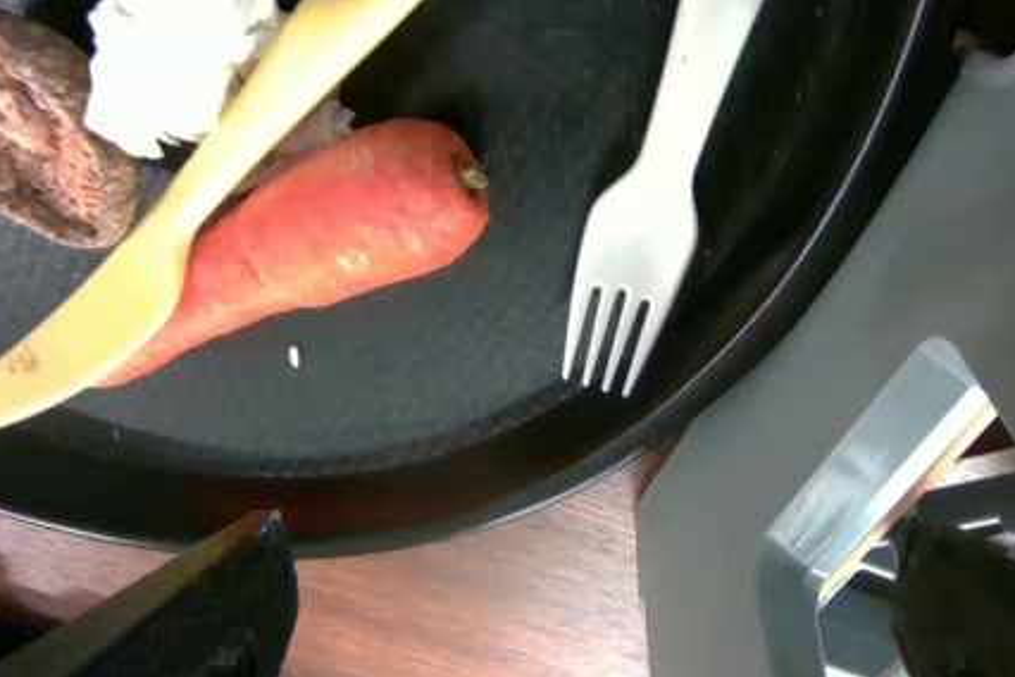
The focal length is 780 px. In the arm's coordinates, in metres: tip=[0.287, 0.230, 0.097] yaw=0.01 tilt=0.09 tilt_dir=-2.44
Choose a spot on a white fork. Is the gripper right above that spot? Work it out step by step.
White fork: at (642, 222)
Where the gripper would land: (626, 233)
Error right in the picture ≈ 0.003 m
Error up in the picture ≈ 0.003 m
Picture right, in the arm's axes = (cos(yaw), sin(yaw)) = (cos(0.01), sin(0.01)) = (1.000, 0.010)
Picture up, in the arm's axes = (-sin(yaw), cos(yaw)) = (-0.010, 1.000)
Move = error right × picture right + error up × picture up = 0.003 × (1.000, 0.010) + 0.003 × (-0.010, 1.000) = (0.003, 0.003) m
New position = tip + move = (0.287, 0.230) + (0.003, 0.003) = (0.290, 0.233) m
Distance to move = √(0.003² + 0.003²) = 0.004 m
Lined up (within 0.02 m)? 0.004 < 0.02, so yes
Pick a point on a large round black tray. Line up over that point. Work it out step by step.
Large round black tray: at (425, 432)
Where the gripper would land: (626, 233)
Error right in the picture ≈ -0.057 m
Error up in the picture ≈ -0.069 m
Picture right, in the arm's axes = (cos(yaw), sin(yaw)) = (cos(0.01), sin(0.01)) = (1.000, 0.010)
Picture up, in the arm's axes = (-sin(yaw), cos(yaw)) = (-0.010, 1.000)
Move = error right × picture right + error up × picture up = -0.057 × (1.000, 0.010) + (-0.069) × (-0.010, 1.000) = (-0.056, -0.070) m
New position = tip + move = (0.287, 0.230) + (-0.056, -0.070) = (0.231, 0.160) m
Distance to move = √((-0.056)² + (-0.070)²) = 0.090 m
Lined up already (within 0.02 m)? 0.090 ≥ 0.02, so no
